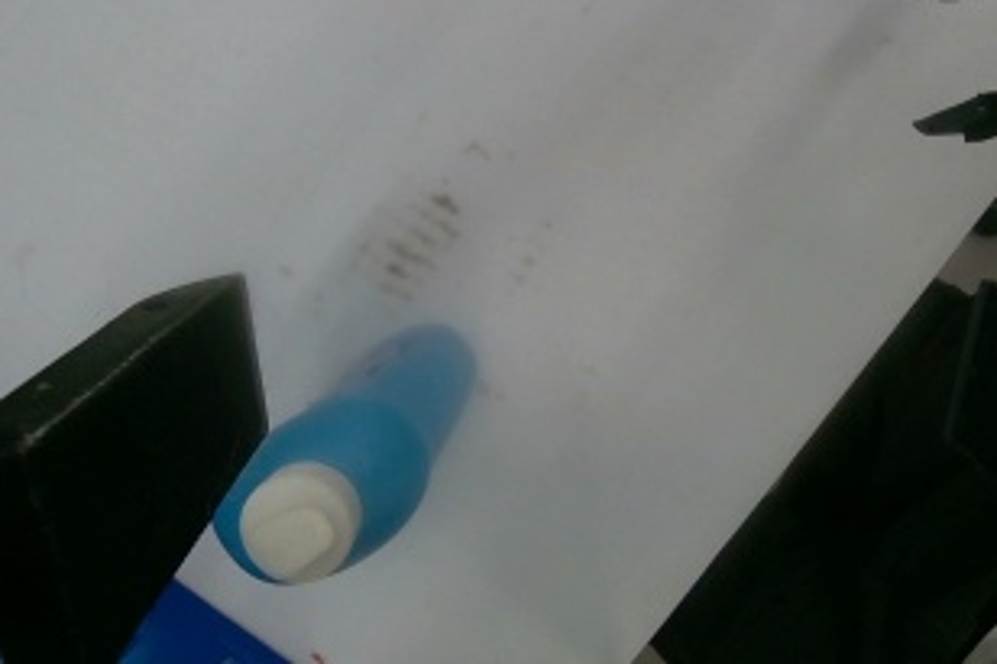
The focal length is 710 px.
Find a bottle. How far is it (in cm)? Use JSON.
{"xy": [370, 448], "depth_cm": 22.0}
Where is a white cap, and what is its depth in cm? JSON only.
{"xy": [299, 523], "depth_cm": 19.2}
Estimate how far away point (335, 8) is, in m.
0.371
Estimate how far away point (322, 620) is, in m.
0.401
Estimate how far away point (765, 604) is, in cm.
51.5
